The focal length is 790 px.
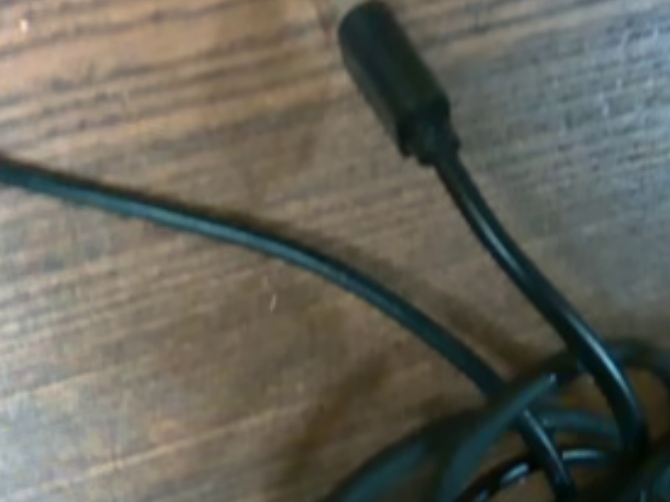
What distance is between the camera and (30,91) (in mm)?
111

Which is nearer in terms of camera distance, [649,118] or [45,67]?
[45,67]

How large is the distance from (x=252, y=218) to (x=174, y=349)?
0.023 m

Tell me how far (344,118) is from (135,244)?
36 millimetres

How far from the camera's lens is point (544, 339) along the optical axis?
0.134 meters

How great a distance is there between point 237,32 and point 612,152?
6.3 centimetres

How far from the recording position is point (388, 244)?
125mm

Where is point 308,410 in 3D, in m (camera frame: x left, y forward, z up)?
(0.004, 0.126, -0.026)

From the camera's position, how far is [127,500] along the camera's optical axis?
0.400 ft

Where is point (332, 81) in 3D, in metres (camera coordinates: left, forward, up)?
(0.000, 0.120, 0.025)

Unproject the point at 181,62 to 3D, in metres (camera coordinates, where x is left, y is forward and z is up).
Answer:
(0.022, 0.115, 0.026)

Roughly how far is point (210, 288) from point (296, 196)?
0.019 metres

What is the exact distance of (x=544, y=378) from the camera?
0.425 feet

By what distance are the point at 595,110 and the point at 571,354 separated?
0.129ft

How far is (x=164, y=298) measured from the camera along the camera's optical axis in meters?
0.119

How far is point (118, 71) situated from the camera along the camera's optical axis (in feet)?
0.371

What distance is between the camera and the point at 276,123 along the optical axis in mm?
119

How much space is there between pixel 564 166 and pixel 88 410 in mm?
84

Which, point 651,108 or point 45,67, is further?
point 651,108

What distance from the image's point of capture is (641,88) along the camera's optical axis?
0.429 feet
